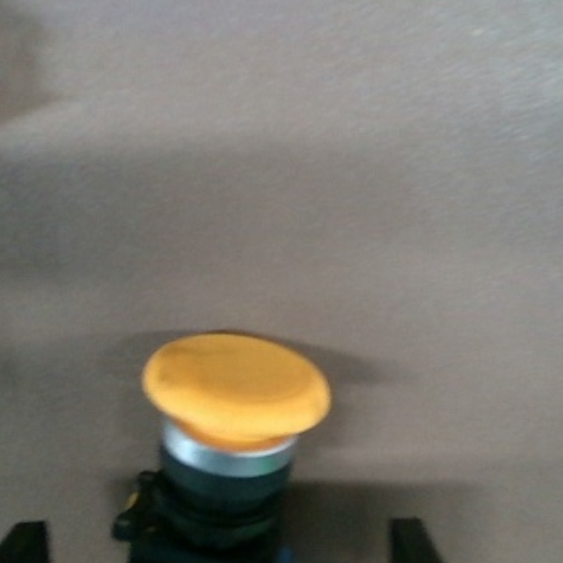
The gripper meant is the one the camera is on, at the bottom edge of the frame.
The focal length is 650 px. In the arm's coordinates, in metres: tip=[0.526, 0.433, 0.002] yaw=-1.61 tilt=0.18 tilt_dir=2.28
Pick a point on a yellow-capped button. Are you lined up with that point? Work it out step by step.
Yellow-capped button: at (220, 483)
Going straight down, the gripper lands at: (219, 536)
Error right in the picture ≈ 0.005 m
Error up in the picture ≈ 0.028 m
Picture right, in the arm's axes = (cos(yaw), sin(yaw)) = (cos(-1.61), sin(-1.61)) = (-0.039, -0.999)
Picture up, in the arm's axes = (-sin(yaw), cos(yaw)) = (0.999, -0.039)
Move = error right * picture right + error up * picture up = 0.005 * (-0.039, -0.999) + 0.028 * (0.999, -0.039) = (0.028, -0.006) m
New position = tip + move = (0.526, 0.433) + (0.028, -0.006) = (0.554, 0.427) m
Length of the move = sqrt(0.028^2 + (-0.006)^2) = 0.029 m
Lined up (within 0.02 m)? 0.029 >= 0.02, so no
